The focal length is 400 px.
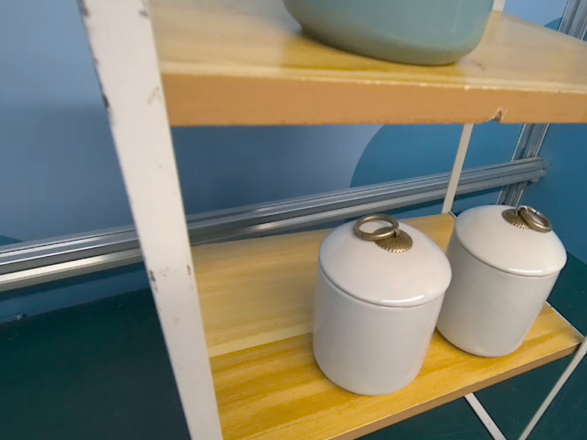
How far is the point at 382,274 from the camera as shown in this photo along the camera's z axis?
0.20 m

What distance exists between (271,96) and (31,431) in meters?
0.40

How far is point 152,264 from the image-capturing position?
120mm

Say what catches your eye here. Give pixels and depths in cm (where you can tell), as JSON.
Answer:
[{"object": "brass ring", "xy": [377, 228]}, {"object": "domed lid", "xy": [381, 269], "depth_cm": 19.6}]

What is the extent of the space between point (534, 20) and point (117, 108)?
786 millimetres

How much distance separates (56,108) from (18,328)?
212mm

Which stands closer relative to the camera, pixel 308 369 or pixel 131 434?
pixel 308 369

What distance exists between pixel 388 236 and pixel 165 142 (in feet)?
0.43

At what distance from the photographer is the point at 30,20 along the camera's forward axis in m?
0.42

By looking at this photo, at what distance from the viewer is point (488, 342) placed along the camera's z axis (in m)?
0.24

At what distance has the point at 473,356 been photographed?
0.821 ft

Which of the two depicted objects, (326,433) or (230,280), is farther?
(230,280)

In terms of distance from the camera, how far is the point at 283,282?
0.31 m

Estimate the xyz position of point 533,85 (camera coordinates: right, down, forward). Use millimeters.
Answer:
(85, -45, 137)

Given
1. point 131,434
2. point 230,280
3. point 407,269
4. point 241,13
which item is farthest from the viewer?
point 131,434

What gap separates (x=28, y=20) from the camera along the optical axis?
0.42m

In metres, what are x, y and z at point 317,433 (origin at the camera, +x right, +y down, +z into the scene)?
(0.013, 0.109, 0.209)

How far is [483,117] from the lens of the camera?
13.3 centimetres
